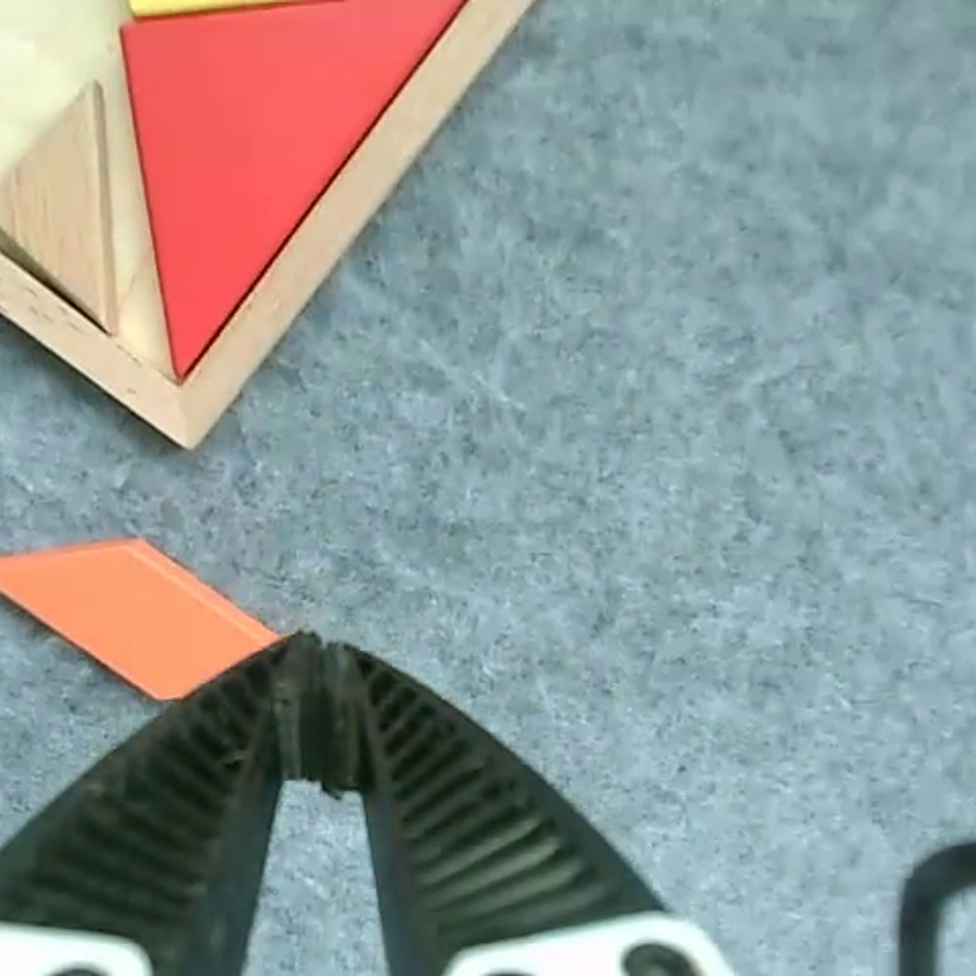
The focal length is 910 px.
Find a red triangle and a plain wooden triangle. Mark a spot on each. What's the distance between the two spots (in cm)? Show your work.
Red triangle: at (253, 100), depth: about 17.8 cm
Plain wooden triangle: at (49, 204), depth: about 18.3 cm
Gap across the image: about 4.5 cm
Depth gap = 18.3 - 17.8 = 0.5 cm
Distance = sqrt(gap across the image^2 + depth gap^2) = sqrt(4.5^2 + 0.5^2) = 4.5 cm
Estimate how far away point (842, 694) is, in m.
0.210
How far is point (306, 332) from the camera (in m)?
0.195
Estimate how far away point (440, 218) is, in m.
0.192
